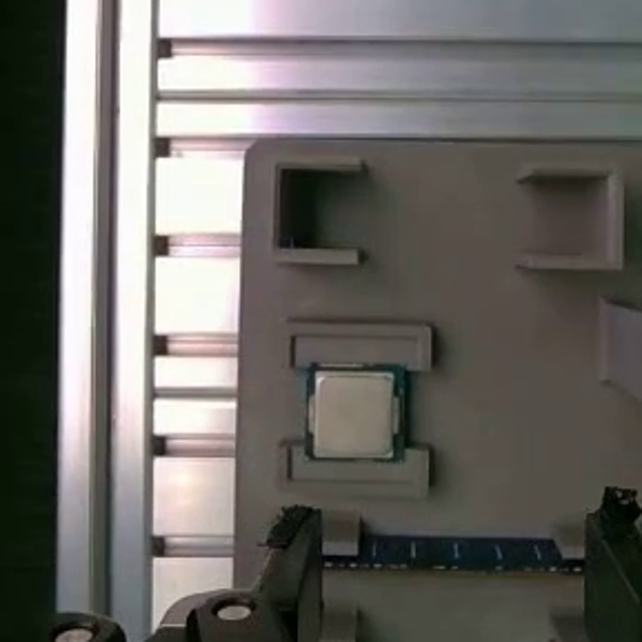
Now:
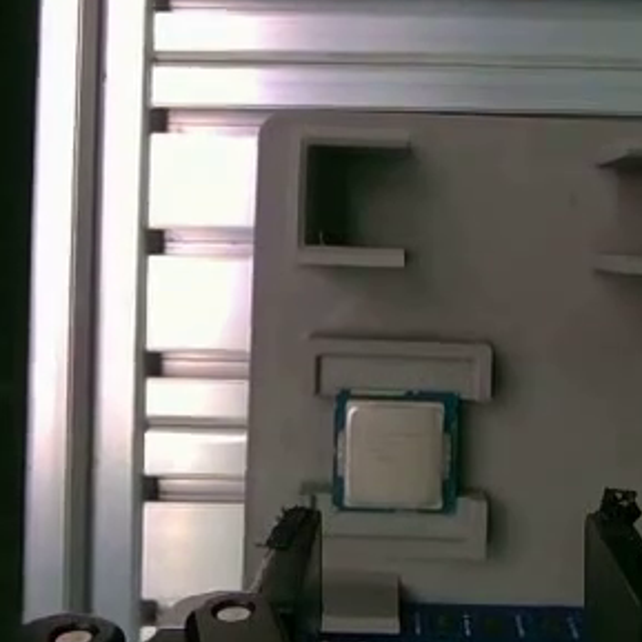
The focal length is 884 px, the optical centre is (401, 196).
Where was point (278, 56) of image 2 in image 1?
[260, 93]
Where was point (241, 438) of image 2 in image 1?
[231, 405]
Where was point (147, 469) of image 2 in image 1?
[156, 431]
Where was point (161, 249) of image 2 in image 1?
[165, 252]
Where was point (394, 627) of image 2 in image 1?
[354, 550]
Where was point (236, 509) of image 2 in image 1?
[228, 462]
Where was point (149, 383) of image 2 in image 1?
[157, 360]
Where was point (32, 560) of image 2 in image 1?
[63, 505]
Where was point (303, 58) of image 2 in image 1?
[280, 95]
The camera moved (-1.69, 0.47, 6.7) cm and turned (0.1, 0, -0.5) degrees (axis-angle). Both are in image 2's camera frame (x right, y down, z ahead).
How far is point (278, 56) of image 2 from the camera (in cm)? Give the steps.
Same point in image 1: (260, 93)
Lens distortion: small
Corrected for the turn = (260, 93) rotated by (-0.1, 0, 0.5) degrees = (261, 93)
Disparity in y = 93 - 56 = 37 px
Pixels from centre = 93 - 196 = -103 px
Depth = (focal length * move down - pixels from centre * move ahead) / disparity = (884 * 0.47 - (-103) * 6.7) / 37 = (415.48 - (-690.1)) / 37 = 1105.58 / 37 = 29.9 cm
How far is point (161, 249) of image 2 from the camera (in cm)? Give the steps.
Same point in image 1: (165, 252)
Lens distortion: small
Corrected for the turn = (165, 252) rotated by (-0.1, 0, 0.5) degrees = (164, 251)
Disparity in x = 164 - 161 = 3 px, too small to triangulate
Depth by eye: about 29.3 cm
